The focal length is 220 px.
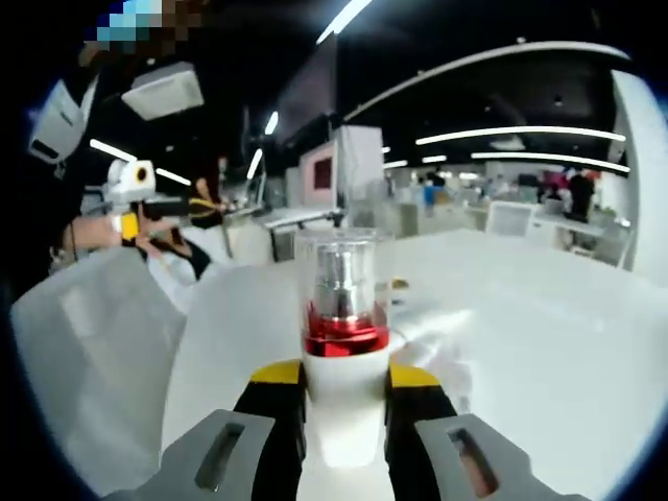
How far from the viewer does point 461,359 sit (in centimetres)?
18.8

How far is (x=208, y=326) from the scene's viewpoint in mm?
319

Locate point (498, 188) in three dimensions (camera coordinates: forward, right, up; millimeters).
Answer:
(3435, 2968, 1432)

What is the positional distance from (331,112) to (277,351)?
0.60 m

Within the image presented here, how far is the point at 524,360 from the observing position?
18.5 centimetres

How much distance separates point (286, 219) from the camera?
67.3cm

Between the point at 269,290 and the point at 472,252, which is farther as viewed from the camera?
the point at 472,252

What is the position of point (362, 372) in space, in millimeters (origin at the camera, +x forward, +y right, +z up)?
(83, 7, -46)

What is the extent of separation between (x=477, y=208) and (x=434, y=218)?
628 mm

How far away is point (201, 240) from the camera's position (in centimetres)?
87.9

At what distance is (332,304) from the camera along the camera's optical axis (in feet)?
0.27

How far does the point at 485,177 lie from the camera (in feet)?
11.74

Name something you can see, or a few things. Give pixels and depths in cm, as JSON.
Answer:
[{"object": "white pump bottle", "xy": [342, 314], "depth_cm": 8.2}]

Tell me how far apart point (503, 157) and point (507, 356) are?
15.392ft

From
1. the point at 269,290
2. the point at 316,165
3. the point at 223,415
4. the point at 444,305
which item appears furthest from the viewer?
the point at 316,165

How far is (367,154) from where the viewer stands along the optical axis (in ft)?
13.81

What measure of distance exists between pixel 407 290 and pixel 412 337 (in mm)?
182

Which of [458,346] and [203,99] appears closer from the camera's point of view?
[458,346]
